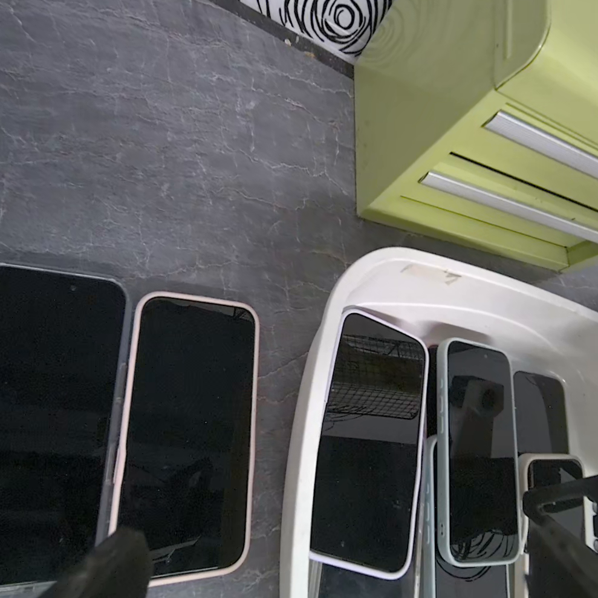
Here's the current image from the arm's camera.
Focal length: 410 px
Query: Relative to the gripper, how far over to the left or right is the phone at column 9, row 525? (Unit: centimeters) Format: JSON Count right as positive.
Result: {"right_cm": -15.9}
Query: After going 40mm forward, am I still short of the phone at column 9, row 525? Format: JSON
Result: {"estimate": true}
